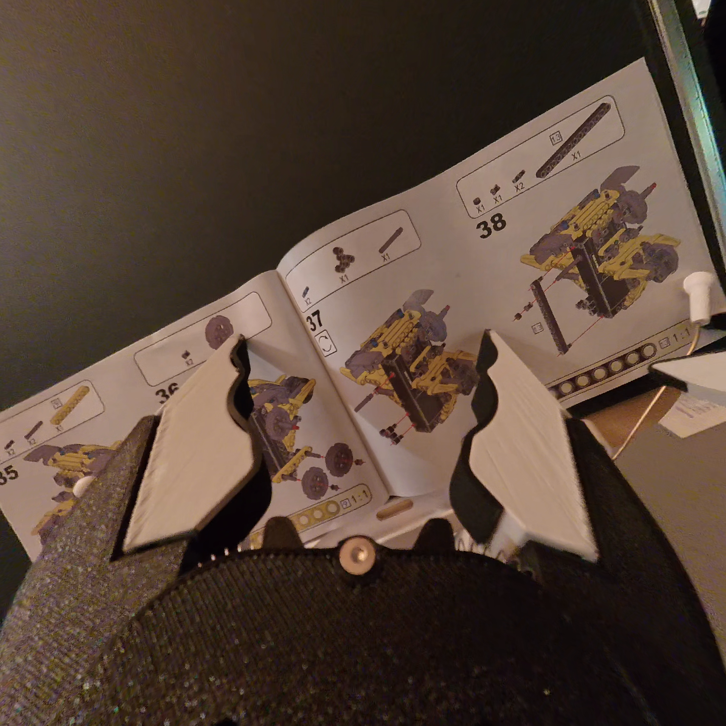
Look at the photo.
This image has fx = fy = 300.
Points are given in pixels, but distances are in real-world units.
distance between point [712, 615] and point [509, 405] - 22.7 cm
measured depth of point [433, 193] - 12.9 cm
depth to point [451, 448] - 14.2 cm
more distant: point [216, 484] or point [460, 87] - point [460, 87]
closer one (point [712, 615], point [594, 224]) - point [594, 224]
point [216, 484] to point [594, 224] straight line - 17.1 cm
